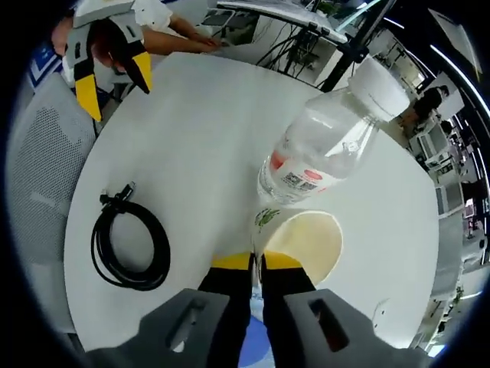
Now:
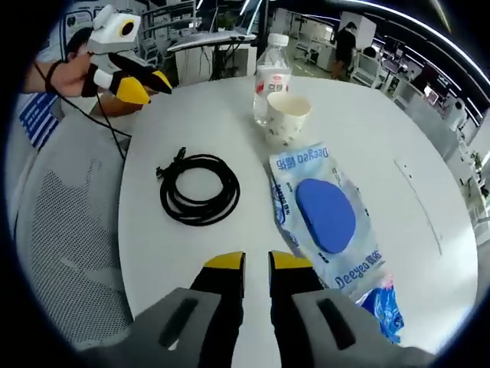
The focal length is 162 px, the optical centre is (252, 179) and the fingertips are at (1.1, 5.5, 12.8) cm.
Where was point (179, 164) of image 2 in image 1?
[119, 205]
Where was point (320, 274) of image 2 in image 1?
out of view
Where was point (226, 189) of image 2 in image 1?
[150, 271]
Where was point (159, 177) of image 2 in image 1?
[101, 204]
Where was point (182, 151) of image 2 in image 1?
[127, 189]
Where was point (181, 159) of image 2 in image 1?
[124, 200]
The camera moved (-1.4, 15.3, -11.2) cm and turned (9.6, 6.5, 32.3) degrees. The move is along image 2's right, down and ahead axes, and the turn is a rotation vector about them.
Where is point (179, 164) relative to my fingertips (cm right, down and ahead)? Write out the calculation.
Match in image 1: (119, 205)
Lens distortion: too large to triangulate
Estimated depth ≈ 21.7 cm
Right of the camera ≈ -10.6 cm
Down from the camera ≈ -2.2 cm
From the fingertips = (right, down, depth) - fingertips = (-10.6, -2.2, 21.7) - (1.1, 5.5, 12.8) = (-11.7, -7.7, 8.9) cm
Would closing now pinch that exact spot? no
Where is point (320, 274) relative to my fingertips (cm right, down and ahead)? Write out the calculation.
Match in image 1: out of view, so can't triangulate
Estimated depth ≈ 14.3 cm
Right of the camera ≈ 7.4 cm
Down from the camera ≈ 10.4 cm
From the fingertips = (right, down, depth) - fingertips = (7.4, 10.4, 14.3) - (1.1, 5.5, 12.8) = (6.3, 4.9, 1.5) cm
Would closing now pinch that exact spot? no
